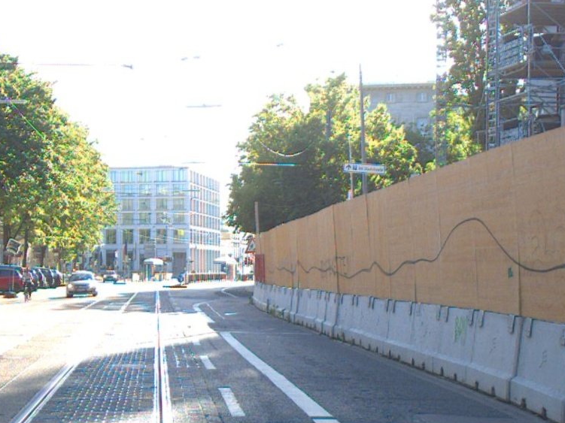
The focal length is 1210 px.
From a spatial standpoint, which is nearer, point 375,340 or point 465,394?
point 465,394

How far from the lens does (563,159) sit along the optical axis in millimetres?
13304

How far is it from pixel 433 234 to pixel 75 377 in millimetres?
6251

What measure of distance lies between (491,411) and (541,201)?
2.35 metres

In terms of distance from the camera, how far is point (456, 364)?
17634mm

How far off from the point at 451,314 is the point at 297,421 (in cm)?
655

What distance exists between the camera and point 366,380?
17318 millimetres

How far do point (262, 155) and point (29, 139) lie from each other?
28.2 metres

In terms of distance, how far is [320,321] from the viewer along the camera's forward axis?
105ft

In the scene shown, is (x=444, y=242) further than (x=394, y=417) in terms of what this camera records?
Yes

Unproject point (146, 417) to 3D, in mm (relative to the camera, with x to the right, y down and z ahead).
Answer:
(-1401, 2019, 12368)

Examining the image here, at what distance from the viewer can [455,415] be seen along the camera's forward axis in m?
13.2

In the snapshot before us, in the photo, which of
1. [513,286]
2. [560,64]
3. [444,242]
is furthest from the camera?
[560,64]

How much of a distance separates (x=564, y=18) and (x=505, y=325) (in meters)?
33.6

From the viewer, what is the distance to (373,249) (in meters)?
24.8

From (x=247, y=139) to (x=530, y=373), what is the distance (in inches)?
2576

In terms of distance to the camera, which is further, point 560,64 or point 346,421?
point 560,64

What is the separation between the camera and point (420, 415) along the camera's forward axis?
1317 cm

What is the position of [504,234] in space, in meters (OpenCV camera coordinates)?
(2.81, 0.29, 15.71)

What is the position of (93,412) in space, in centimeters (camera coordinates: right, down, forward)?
(-200, 204, 1274)

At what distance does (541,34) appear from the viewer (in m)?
43.9

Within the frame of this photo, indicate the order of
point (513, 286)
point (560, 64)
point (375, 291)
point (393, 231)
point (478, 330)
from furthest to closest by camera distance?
1. point (560, 64)
2. point (375, 291)
3. point (393, 231)
4. point (478, 330)
5. point (513, 286)

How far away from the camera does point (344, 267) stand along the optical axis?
93.1 ft
